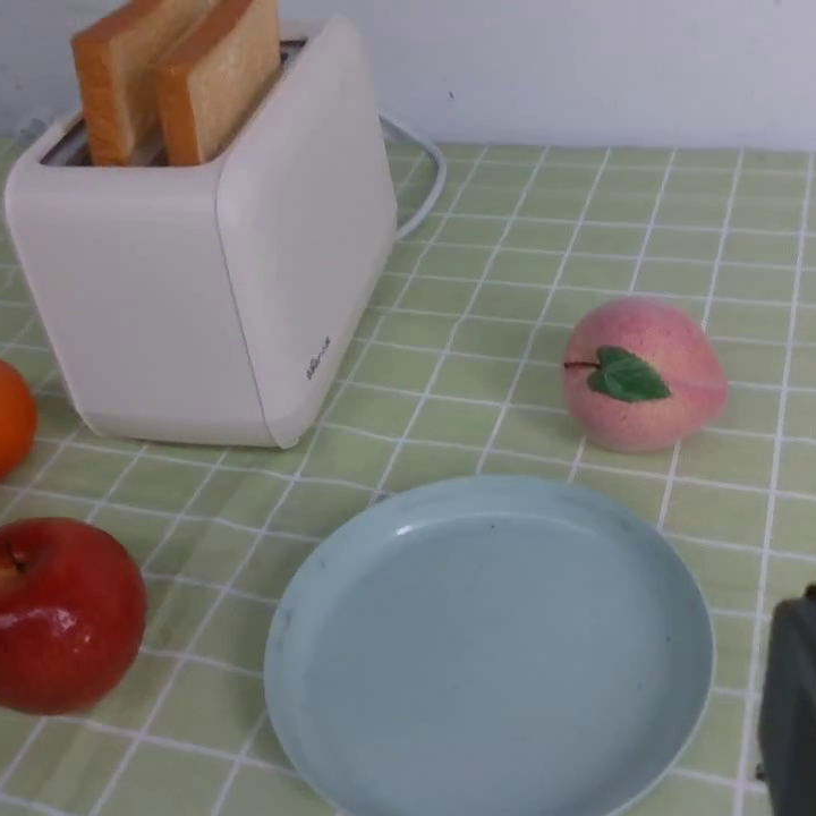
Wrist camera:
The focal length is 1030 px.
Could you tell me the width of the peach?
7.5 centimeters
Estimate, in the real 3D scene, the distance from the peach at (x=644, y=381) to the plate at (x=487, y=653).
14.5 centimeters
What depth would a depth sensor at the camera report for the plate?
44.4 centimeters
